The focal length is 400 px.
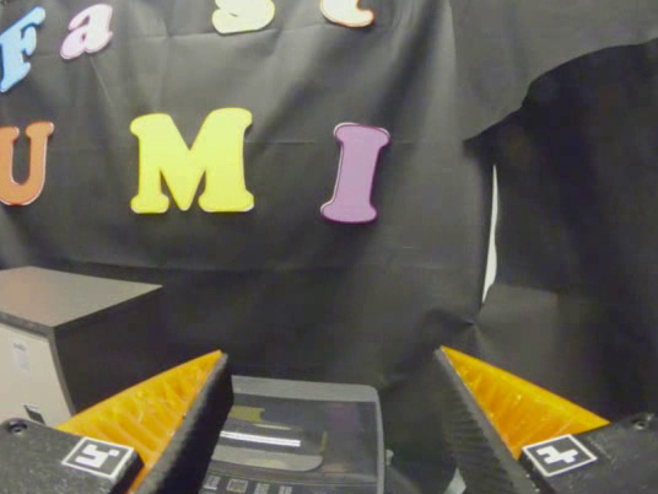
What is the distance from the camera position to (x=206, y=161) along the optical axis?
100.1 centimetres

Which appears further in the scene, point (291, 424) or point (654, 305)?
point (291, 424)

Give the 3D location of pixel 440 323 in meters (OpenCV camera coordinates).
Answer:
(0.291, 0.239, 1.008)

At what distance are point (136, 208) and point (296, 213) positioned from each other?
45.6 cm

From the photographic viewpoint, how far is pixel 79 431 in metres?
0.08

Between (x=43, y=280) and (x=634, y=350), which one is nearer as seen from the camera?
(x=634, y=350)

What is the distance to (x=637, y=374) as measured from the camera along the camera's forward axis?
475 mm

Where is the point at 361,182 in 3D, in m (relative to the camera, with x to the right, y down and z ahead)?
(0.086, -0.194, 1.030)

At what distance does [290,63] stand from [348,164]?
1.163 feet

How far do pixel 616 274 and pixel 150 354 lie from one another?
83.4cm

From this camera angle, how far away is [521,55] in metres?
0.50

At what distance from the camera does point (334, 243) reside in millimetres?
1070

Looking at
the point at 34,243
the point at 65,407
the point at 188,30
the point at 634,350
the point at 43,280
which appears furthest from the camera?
the point at 34,243

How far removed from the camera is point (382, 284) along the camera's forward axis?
108.0cm

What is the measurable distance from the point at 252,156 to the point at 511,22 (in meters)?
0.73

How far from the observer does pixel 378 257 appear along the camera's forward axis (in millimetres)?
1072

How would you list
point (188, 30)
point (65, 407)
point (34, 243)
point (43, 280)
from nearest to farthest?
point (65, 407) < point (43, 280) < point (188, 30) < point (34, 243)

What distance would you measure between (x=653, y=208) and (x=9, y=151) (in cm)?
164.4

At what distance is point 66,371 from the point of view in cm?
42.4

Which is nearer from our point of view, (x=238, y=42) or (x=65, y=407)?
(x=65, y=407)

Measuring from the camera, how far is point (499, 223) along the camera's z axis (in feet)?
3.10

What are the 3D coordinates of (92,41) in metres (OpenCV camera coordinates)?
(-0.746, -0.697, 0.895)

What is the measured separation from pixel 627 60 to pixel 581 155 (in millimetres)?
232
